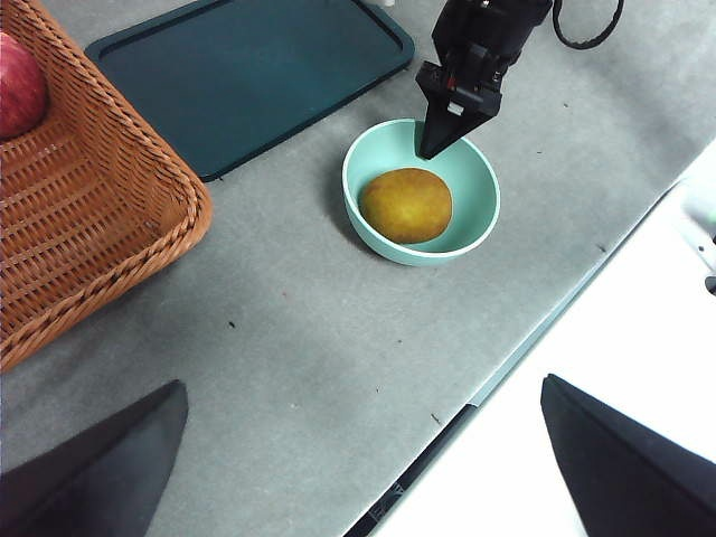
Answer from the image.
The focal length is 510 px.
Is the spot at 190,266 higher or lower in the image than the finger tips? higher
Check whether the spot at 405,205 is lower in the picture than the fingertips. no
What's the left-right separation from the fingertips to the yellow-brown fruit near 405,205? right by 2.8 centimetres
